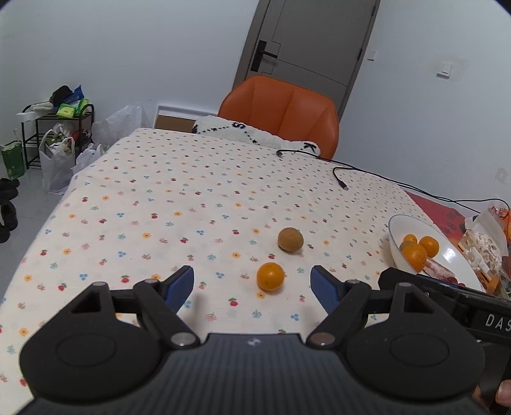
Question: From the viewpoint of someone looking back toward the camera, is the small brown round fruit @ (290, 241) left of the small orange fruit @ (414, 252)?
Answer: no

Question: If someone looks at this photo as it is, which side, left or right, should they search for the rack @ (79, 144)?
Answer: left

Question: Of the two upright gridlines in a rule-of-thirds overlay, which one, right or left, is more distant from the small orange fruit @ (414, 252)?
Answer: left

